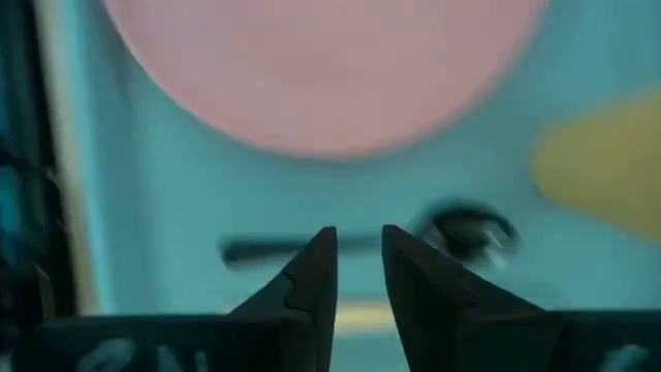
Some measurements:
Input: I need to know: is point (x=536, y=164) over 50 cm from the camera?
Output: No.
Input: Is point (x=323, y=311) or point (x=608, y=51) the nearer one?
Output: Point (x=323, y=311).
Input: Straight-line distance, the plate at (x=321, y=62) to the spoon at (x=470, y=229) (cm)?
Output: Approx. 13.2 cm.
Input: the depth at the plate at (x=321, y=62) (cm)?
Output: Approx. 19.5 cm.
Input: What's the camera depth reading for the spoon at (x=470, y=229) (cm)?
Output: Approx. 19.9 cm.
